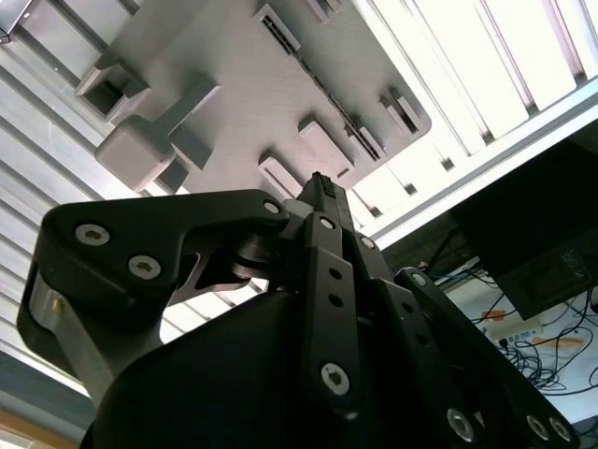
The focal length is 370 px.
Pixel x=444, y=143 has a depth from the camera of 32.6 centimetres.
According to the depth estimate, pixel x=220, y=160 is 32.9 centimetres from the camera.
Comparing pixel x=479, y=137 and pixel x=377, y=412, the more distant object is pixel x=479, y=137.
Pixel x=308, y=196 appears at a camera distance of 15.7 centimetres.
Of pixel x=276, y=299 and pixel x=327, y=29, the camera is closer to pixel x=276, y=299.
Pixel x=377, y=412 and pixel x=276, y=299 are 3.2 centimetres apart.
